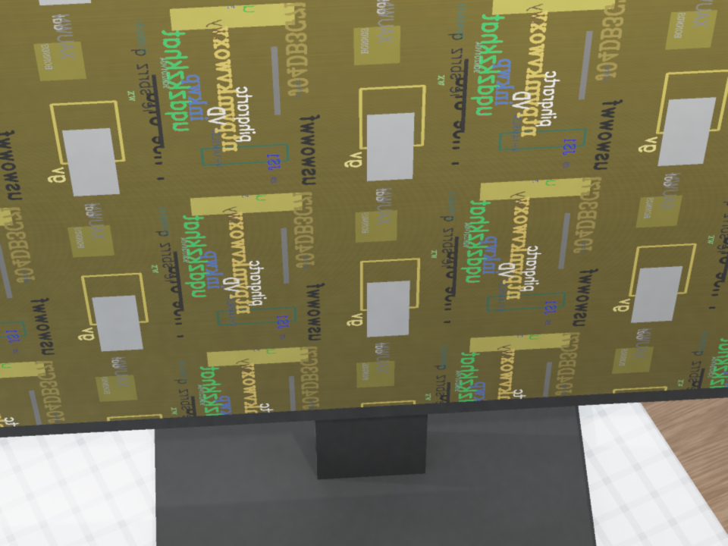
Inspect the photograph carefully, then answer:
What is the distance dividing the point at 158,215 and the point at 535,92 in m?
0.169

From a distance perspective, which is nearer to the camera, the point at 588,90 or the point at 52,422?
the point at 588,90

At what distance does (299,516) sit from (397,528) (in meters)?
0.050

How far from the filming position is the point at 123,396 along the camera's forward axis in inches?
43.36

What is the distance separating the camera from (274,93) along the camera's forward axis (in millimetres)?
920

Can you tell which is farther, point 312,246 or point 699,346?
point 699,346

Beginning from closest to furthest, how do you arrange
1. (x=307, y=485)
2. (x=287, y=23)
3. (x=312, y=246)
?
1. (x=287, y=23)
2. (x=312, y=246)
3. (x=307, y=485)

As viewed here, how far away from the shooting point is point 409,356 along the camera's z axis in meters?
1.088

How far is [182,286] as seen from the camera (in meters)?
1.028

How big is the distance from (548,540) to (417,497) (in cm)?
7.0

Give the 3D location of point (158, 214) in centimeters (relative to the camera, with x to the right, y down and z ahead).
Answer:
(-8.5, -2.4, 98.2)

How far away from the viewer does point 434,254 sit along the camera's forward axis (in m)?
1.020

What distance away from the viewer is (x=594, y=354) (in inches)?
43.18

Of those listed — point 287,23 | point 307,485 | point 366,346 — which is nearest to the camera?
point 287,23

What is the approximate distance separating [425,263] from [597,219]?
78 millimetres

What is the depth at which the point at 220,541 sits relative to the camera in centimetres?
118.1

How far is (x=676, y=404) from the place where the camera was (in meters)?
1.947

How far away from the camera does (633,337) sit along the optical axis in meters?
1.087

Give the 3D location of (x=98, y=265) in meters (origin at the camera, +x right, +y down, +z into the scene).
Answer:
(-0.113, -0.003, 1.010)

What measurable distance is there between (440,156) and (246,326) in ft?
0.482

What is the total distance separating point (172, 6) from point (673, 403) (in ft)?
3.746

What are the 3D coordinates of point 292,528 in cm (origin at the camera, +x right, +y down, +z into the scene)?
(-3.6, 12.8, 118.5)
